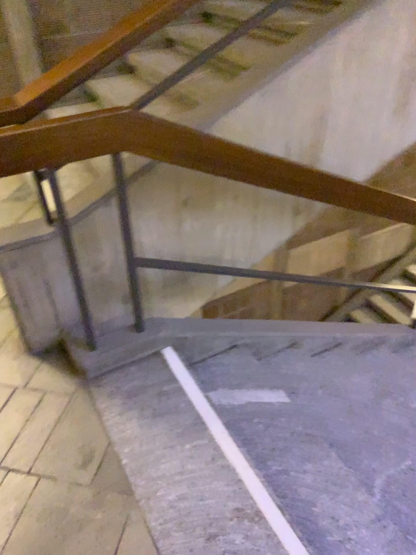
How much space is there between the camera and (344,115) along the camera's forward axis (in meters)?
1.97

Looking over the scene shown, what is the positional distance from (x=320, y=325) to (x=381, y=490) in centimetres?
92

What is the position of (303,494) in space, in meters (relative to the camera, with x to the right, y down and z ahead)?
(0.31, 0.73, 1.52)

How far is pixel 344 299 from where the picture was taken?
2.50 meters

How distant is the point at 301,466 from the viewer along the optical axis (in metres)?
1.60

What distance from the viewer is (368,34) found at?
1.81m

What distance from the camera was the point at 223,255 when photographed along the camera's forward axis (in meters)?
2.05

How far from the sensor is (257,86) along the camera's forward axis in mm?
1729

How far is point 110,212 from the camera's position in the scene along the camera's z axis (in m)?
1.67

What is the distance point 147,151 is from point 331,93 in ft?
2.93

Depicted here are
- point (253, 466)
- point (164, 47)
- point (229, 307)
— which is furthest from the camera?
point (164, 47)

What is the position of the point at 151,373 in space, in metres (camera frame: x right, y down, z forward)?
(-0.21, 0.38, 1.76)

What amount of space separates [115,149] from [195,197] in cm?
51

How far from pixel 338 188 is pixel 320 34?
59 cm

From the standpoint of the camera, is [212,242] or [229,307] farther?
[229,307]

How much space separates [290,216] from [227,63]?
130 cm

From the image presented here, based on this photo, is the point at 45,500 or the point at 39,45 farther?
the point at 39,45

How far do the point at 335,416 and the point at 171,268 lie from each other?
3.07ft

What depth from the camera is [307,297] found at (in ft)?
7.78

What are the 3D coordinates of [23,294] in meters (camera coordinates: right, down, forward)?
(-0.66, 0.08, 1.68)

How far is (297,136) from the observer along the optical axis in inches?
74.6

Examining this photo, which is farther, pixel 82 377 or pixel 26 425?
pixel 82 377

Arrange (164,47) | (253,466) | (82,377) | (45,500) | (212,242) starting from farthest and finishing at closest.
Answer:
(164,47) → (212,242) → (82,377) → (253,466) → (45,500)
